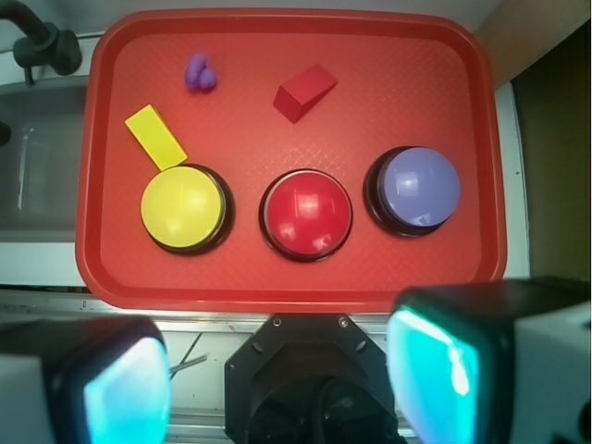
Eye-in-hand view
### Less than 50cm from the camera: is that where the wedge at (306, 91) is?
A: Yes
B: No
A

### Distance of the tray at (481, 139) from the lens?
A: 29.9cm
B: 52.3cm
A

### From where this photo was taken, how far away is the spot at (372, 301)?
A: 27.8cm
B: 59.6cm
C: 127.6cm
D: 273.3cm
A

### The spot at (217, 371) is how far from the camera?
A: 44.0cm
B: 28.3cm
B

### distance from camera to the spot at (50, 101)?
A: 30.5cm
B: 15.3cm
A

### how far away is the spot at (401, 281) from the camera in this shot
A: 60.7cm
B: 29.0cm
B

